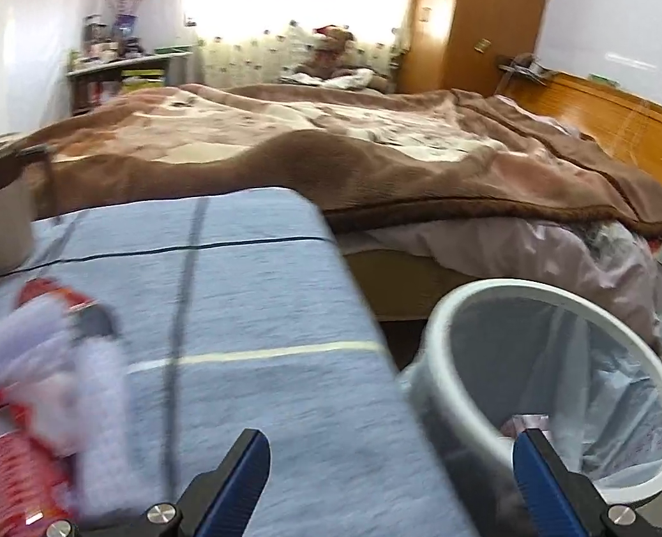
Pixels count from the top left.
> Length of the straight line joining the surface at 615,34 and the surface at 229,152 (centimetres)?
175.2
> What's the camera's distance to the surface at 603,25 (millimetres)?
1275
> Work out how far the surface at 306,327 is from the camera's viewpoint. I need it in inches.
10.8
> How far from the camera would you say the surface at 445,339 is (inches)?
10.5
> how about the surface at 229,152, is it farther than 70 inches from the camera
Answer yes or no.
no
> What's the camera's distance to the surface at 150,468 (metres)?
0.171
